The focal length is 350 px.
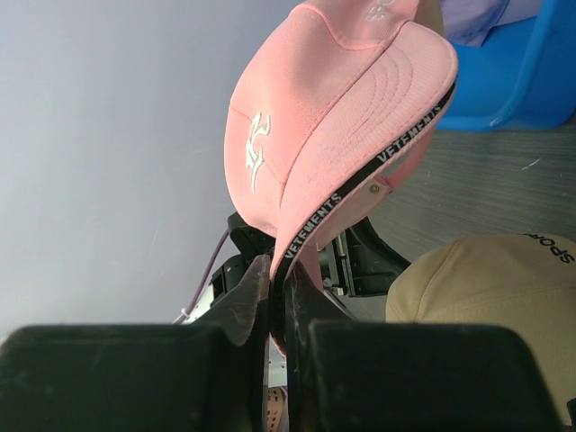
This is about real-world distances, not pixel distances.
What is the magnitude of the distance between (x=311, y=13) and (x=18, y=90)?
76.6 cm

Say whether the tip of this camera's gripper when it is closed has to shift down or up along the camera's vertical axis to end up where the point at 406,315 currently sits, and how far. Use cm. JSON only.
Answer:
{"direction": "down", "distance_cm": 6.0}

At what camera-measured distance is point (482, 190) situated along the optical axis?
0.520 meters

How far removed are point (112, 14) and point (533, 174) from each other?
77.1 centimetres

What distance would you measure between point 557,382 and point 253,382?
257mm

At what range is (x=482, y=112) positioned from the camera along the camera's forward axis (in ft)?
1.756

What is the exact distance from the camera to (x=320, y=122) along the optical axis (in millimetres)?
118

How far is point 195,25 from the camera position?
72.4 centimetres

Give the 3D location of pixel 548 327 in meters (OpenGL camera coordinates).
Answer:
(0.178, -0.072, -0.235)

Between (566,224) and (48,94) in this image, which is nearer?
(566,224)

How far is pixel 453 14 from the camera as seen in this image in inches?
19.84

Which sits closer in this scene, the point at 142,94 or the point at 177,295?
the point at 142,94

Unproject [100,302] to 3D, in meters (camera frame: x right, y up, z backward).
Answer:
(-0.438, -0.198, -0.840)

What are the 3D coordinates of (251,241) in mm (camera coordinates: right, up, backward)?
(-40, -27, -449)

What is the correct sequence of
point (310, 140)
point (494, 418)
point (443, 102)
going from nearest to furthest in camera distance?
point (494, 418), point (443, 102), point (310, 140)

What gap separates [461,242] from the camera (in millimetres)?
296

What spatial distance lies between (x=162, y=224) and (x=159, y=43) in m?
0.388

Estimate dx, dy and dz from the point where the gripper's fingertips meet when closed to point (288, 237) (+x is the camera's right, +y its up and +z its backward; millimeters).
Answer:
(4, 13, 40)

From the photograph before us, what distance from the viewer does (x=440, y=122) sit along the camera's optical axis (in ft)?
1.467

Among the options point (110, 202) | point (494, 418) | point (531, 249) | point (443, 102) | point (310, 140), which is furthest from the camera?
point (110, 202)

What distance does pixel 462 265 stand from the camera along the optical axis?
0.905 ft

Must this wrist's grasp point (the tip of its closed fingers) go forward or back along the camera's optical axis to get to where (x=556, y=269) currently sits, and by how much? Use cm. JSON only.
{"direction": "forward", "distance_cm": 10.6}

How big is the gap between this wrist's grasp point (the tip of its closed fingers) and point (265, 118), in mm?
59

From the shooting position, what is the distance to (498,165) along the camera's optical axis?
50.2cm

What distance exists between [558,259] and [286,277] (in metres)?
0.254

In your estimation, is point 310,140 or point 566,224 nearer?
point 310,140

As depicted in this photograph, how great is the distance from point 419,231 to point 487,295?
39.7cm
